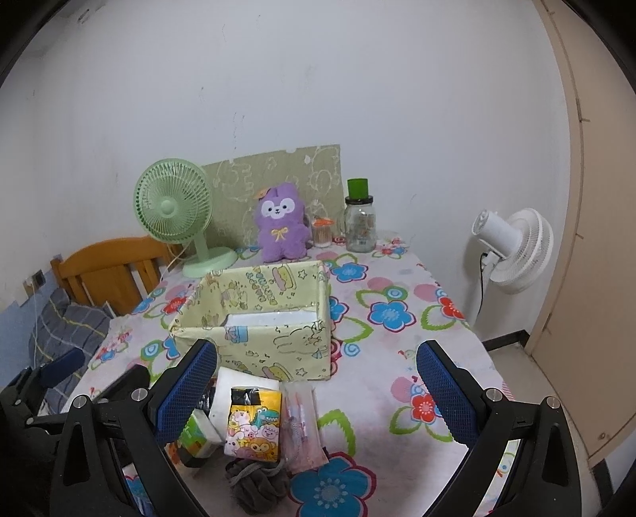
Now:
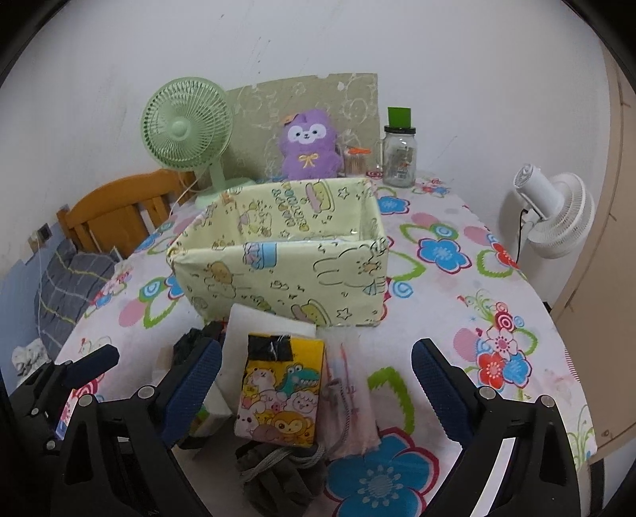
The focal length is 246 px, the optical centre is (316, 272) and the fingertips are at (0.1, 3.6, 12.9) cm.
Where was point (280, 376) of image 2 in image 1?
[253, 415]
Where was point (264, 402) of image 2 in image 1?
[243, 432]
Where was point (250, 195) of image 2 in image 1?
[229, 276]
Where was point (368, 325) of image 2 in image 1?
[321, 379]
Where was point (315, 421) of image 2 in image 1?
[277, 444]
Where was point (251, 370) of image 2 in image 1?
[234, 411]
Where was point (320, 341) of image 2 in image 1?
[278, 392]
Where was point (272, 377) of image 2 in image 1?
[248, 415]
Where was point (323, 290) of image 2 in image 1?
[283, 357]
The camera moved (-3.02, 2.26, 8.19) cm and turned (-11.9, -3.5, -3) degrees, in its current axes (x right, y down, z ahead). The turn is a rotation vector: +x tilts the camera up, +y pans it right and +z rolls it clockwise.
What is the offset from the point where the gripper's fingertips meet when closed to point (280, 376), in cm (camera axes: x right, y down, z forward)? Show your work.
Match in image 1: (253, 415)
Lens distortion: too large to triangulate
Estimated depth ≈ 14.5 cm
Right of the camera ≈ -2.3 cm
Down from the camera ≈ 6.6 cm
From the fingertips = (right, down, depth) - fingertips = (-2.3, 6.6, 14.5) - (0.1, 3.6, 12.9) = (-2.4, 3.0, 1.6) cm
Would closing now pinch that exact spot? no
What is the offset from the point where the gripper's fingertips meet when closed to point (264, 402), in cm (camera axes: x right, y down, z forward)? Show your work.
Match in image 1: (243, 432)
Lens distortion: too large to triangulate
Estimated depth ≈ 13.7 cm
Right of the camera ≈ -3.3 cm
Down from the camera ≈ 8.2 cm
From the fingertips = (right, down, depth) - fingertips = (-3.3, 8.2, 13.7) - (0.1, 3.6, 12.9) = (-3.4, 4.6, 0.8) cm
Would closing now pinch that exact spot? no
